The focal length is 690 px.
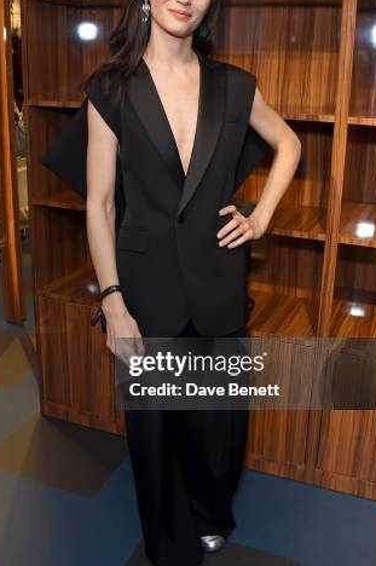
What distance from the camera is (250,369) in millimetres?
2381

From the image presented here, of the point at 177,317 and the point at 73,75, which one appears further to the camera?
the point at 73,75

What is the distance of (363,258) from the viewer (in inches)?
108

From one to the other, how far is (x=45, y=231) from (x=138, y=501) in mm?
1191

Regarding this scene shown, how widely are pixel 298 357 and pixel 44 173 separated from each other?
123 cm

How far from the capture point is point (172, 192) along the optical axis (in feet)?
6.20

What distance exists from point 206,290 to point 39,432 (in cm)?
131

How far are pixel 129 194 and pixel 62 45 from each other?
1.14 metres

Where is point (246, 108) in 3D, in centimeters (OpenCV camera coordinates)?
(17, -50, 198)

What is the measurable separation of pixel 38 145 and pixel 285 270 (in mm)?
1124

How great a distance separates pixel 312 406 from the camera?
255cm

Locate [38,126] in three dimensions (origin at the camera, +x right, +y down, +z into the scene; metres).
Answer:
(-0.59, -0.61, 2.67)

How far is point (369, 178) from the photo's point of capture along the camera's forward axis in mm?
2655

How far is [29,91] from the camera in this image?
260 cm

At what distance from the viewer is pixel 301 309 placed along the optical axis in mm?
2747

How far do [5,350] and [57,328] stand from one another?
912 millimetres

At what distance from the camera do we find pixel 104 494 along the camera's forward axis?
2537 millimetres

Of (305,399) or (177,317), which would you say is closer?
(177,317)

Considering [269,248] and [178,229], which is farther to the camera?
[269,248]

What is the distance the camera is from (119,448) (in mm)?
2822

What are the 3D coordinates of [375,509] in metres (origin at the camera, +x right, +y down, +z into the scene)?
(0.66, 0.80, 2.50)
